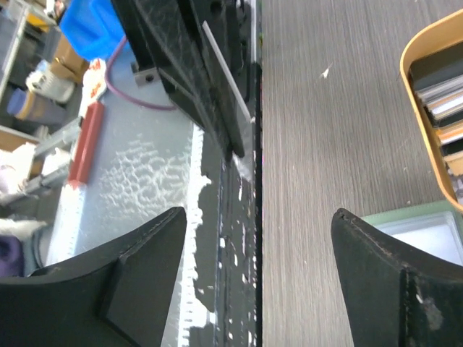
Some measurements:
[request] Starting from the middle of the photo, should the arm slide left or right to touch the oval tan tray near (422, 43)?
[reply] right
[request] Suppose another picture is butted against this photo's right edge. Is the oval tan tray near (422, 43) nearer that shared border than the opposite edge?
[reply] yes
